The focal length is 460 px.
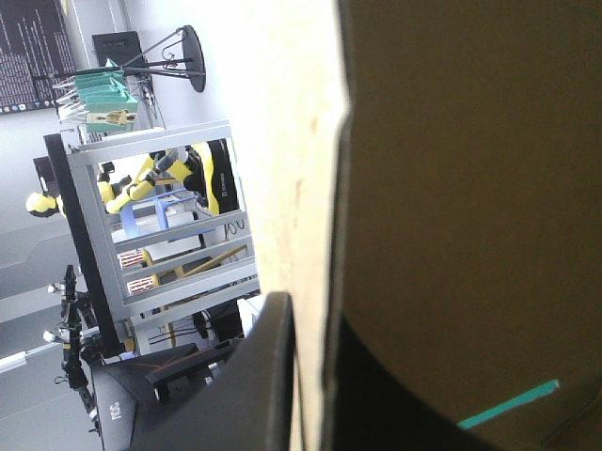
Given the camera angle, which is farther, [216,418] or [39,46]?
[39,46]

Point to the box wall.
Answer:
(281, 142)

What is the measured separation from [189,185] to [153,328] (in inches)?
67.04

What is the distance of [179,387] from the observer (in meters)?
1.396

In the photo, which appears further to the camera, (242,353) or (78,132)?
(78,132)

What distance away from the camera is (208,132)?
5.673ft

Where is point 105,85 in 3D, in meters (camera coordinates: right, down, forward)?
(-1.334, -0.820, 3.270)

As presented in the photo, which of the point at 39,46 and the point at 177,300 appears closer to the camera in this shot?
the point at 177,300

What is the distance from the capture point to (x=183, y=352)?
1.553 metres

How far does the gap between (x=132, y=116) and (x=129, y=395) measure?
2.378 metres

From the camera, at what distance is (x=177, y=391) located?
1384 mm

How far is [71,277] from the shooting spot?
205.4 centimetres

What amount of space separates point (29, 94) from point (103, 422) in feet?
13.871

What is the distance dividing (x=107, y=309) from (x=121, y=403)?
31.4 centimetres

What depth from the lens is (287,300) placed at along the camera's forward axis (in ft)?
0.357

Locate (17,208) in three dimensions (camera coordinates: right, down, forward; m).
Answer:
(-2.704, 0.057, 4.546)

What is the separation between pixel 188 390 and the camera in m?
1.386

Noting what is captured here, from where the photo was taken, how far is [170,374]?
1383 mm
